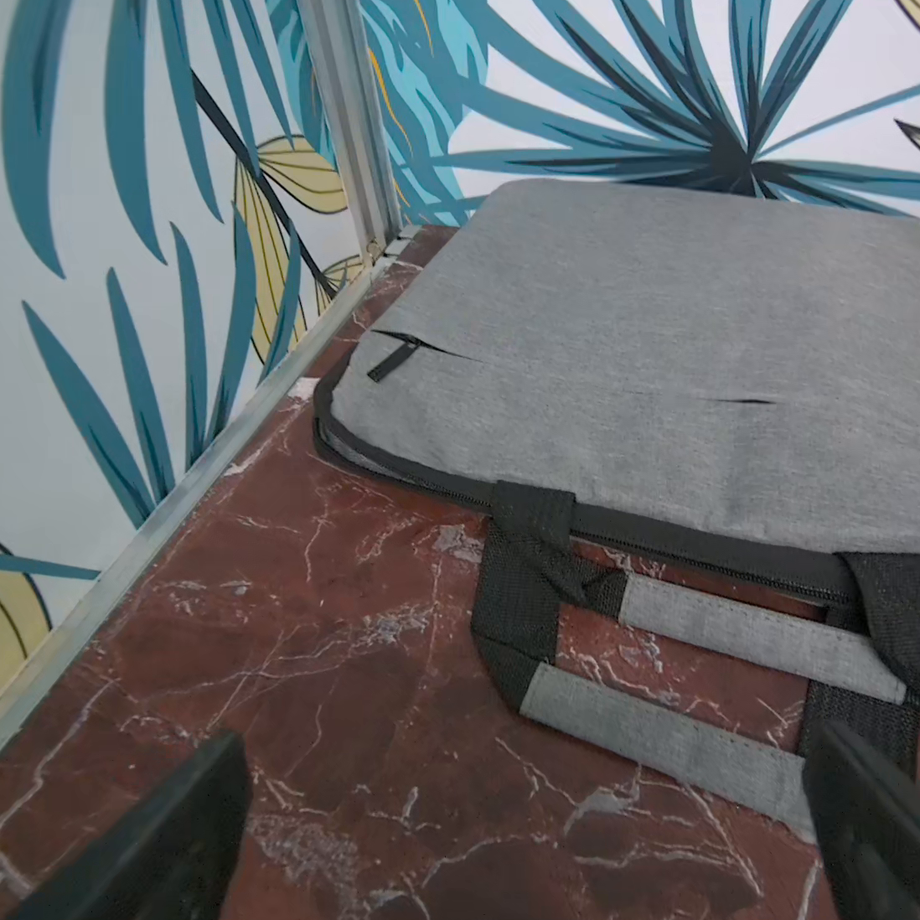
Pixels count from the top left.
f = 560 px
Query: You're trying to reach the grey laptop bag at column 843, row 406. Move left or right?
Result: Right.
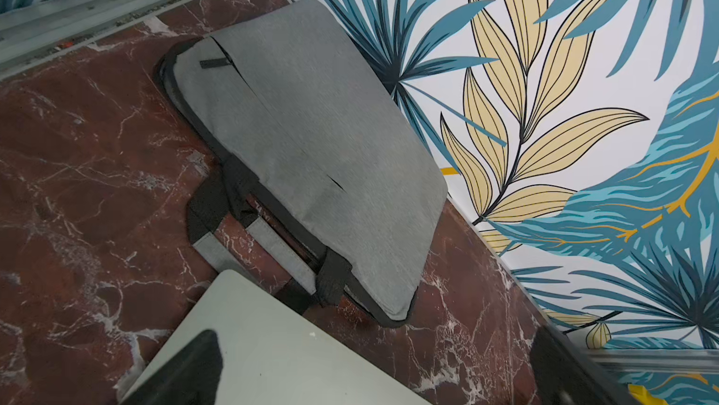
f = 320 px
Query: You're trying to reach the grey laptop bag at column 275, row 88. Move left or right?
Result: Left.
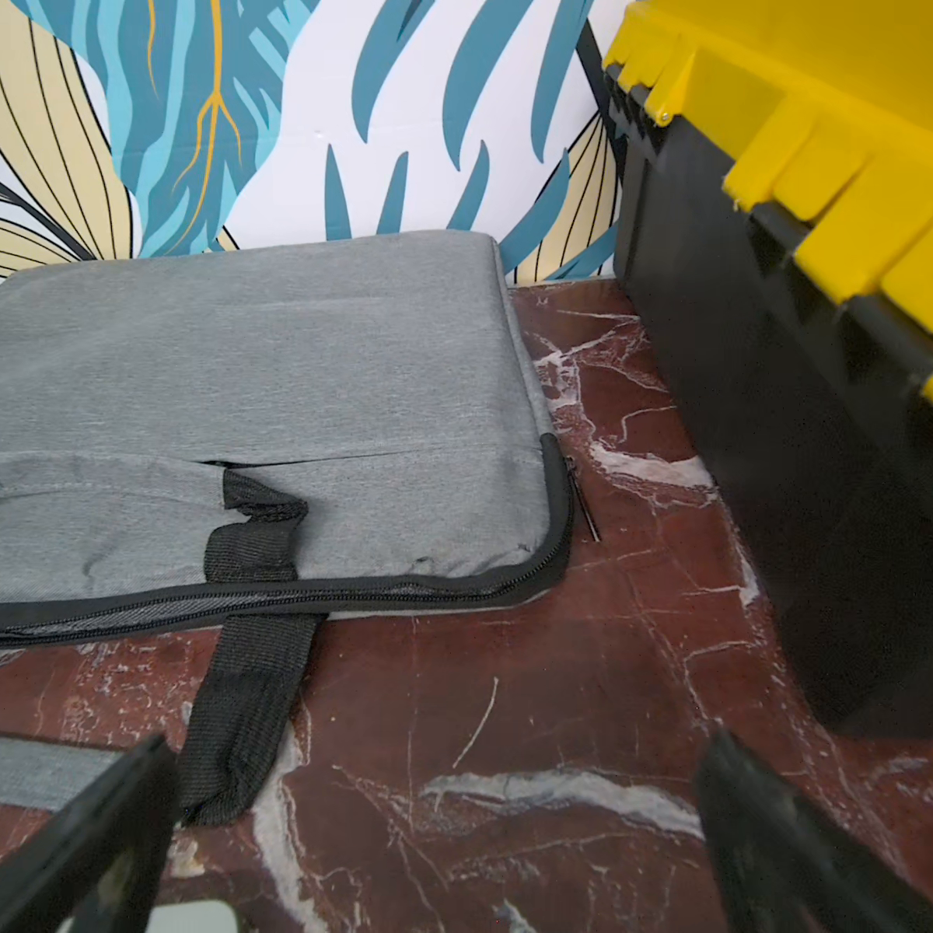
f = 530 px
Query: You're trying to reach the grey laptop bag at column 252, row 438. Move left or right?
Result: Left.
